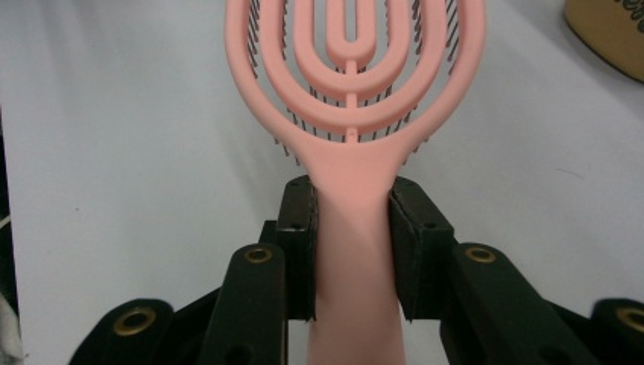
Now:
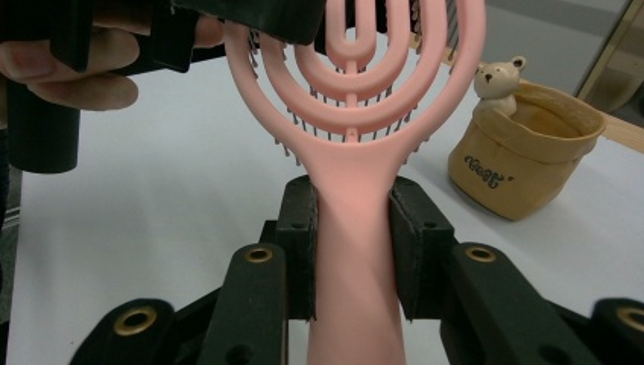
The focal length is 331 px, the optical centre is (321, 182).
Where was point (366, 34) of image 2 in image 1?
moved
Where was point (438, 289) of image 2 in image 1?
on the gripper
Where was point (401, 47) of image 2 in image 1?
moved
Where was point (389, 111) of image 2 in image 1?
moved
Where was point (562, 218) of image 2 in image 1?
out of view
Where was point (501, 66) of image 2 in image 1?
out of view
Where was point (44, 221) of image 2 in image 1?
[23, 60]
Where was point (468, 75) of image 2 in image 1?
moved
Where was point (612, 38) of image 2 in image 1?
out of view
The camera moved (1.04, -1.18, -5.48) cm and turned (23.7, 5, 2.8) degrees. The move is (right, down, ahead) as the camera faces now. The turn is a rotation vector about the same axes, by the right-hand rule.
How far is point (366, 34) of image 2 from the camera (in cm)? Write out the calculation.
Match in image 1: it moved, so can't triangulate
Estimated depth ≈ 8.2 cm
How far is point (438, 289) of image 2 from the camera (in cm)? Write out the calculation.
Match in image 1: it moves with the camera, so can't triangulate
Estimated depth ≈ 6.9 cm
